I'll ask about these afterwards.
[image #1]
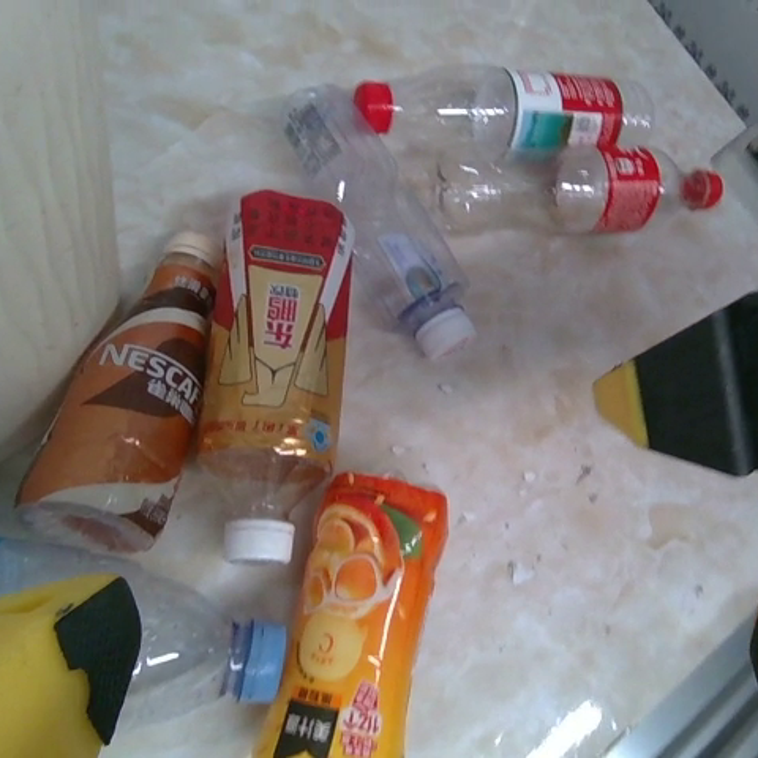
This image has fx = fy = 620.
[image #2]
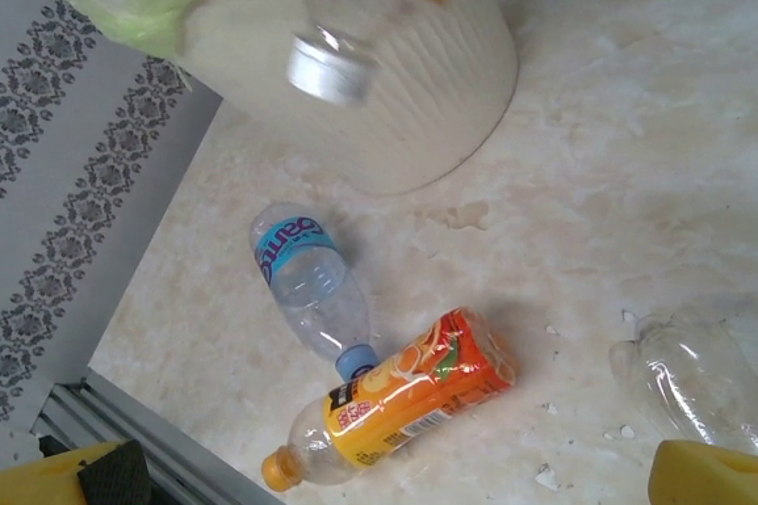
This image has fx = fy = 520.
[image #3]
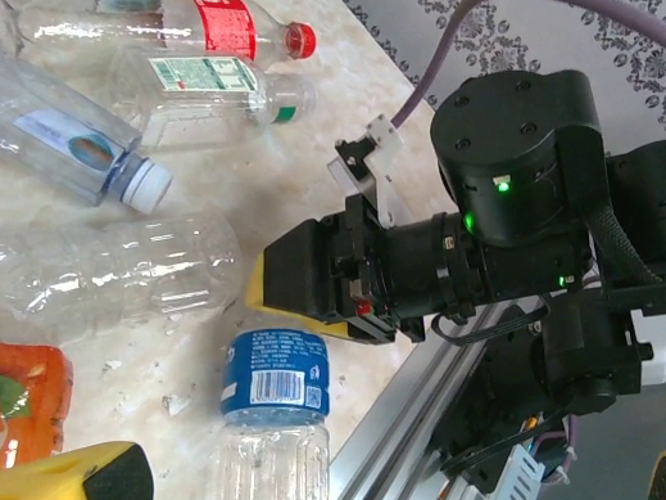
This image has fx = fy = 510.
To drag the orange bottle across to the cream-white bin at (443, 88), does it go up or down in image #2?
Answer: up
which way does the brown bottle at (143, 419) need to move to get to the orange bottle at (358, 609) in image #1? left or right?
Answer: right
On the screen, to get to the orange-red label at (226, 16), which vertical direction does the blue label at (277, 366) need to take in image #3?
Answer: up
